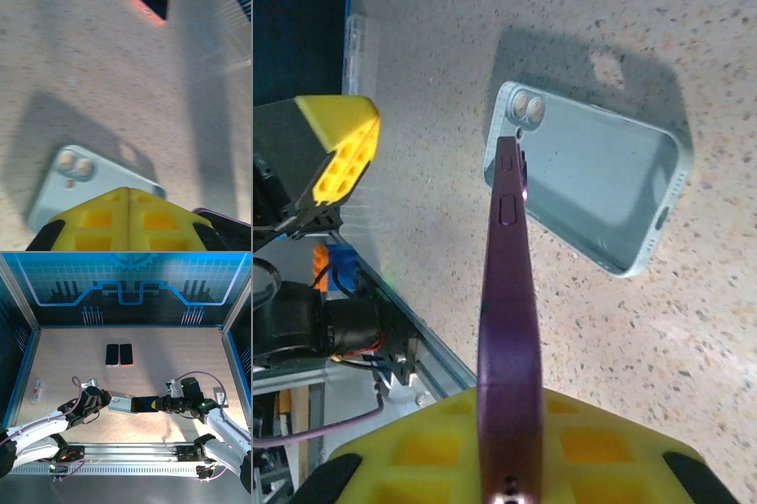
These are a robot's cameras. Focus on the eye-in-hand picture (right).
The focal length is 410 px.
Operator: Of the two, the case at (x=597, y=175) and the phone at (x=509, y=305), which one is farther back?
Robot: the case
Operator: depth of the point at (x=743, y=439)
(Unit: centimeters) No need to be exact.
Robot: 17 centimeters
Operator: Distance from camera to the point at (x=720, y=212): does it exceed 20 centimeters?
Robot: no
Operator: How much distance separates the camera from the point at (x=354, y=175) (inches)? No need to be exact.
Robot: 10 inches
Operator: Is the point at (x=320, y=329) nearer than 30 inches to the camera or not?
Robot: yes
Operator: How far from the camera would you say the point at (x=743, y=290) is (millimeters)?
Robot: 164 millimeters
